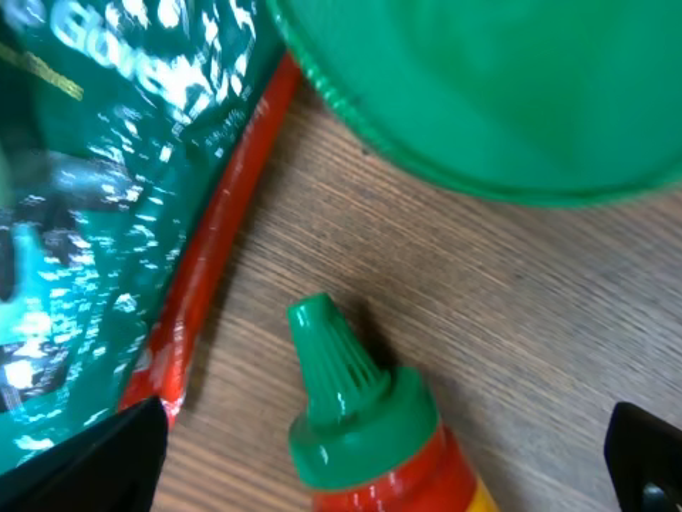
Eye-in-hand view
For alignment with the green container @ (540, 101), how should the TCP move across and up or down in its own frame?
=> 1.7 inches to the right, 2.2 inches up
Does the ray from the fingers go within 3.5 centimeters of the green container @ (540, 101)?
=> no
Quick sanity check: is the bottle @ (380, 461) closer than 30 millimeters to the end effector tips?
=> yes
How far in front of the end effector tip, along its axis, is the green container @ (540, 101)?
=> 2.4 inches
